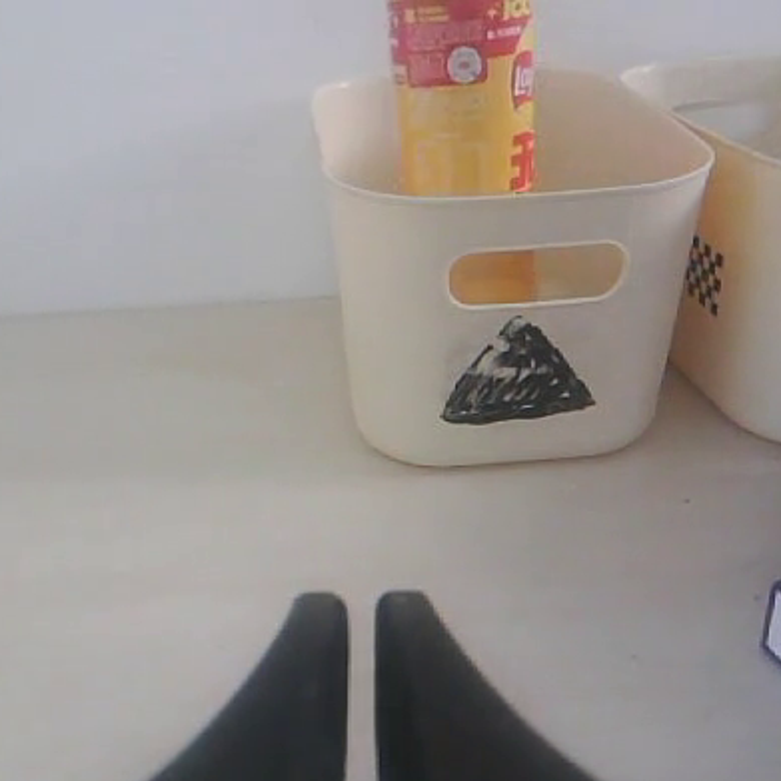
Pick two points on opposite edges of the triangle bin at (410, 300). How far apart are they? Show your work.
Actual span ≈ 15.7 cm
Edge pixels: (337, 277), (688, 257)
Span in the image = √((688 − 337)² + (277 − 257)²) = 352 px
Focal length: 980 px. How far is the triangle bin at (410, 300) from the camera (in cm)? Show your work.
Depth = focal length × actual span / span in the image = 980 × 15.7 / 352 = 43.7 cm
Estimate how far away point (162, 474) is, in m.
0.497
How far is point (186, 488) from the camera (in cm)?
48.7
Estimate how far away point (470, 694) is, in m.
0.087
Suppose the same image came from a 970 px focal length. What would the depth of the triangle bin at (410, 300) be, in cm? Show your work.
Depth = focal length × actual span / span in the image = 970 × 15.7 / 352 = 43.3 cm
